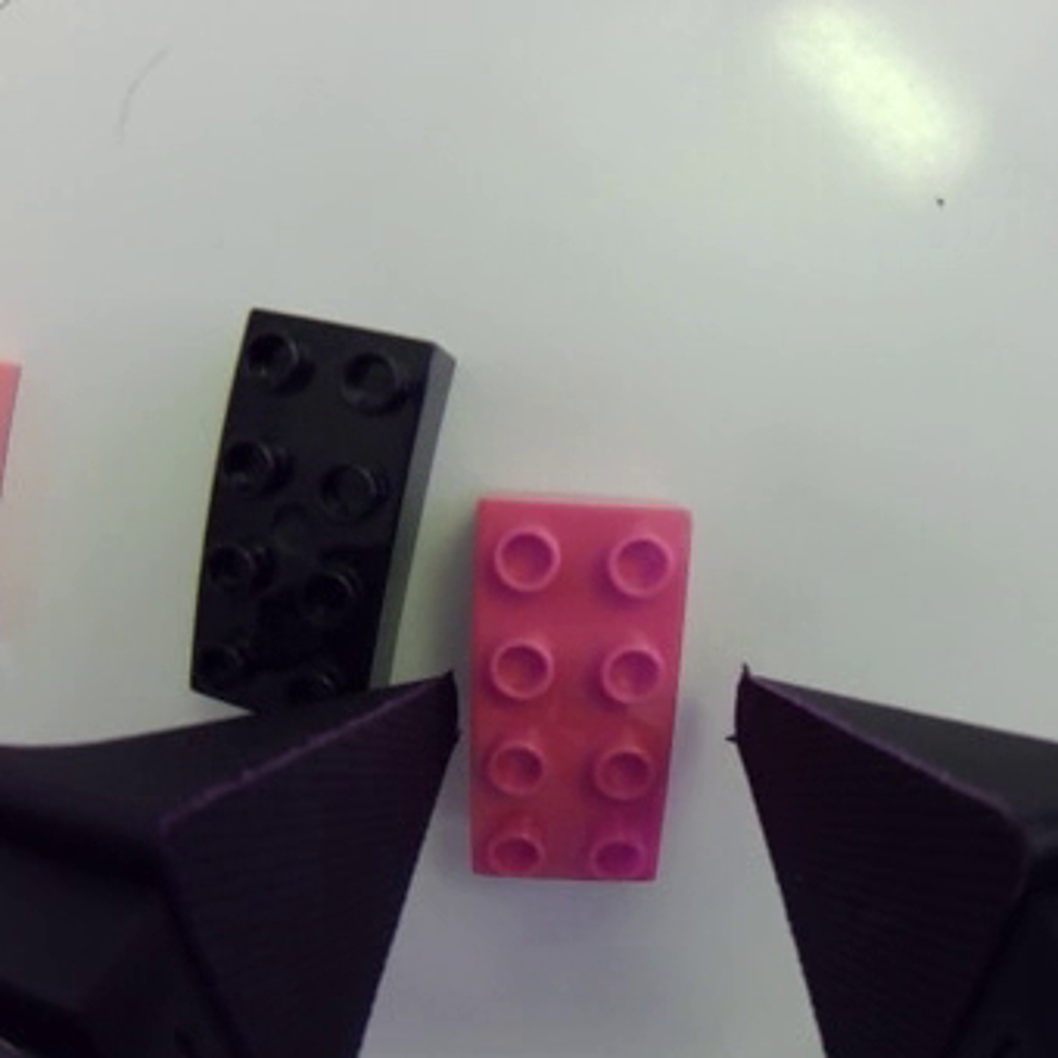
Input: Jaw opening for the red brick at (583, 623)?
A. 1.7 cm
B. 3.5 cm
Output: B
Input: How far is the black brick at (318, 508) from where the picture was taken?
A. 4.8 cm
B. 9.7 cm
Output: B
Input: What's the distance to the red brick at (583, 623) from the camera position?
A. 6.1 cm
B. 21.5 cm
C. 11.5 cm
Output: C
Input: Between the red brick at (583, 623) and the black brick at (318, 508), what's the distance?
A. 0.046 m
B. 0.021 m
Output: A
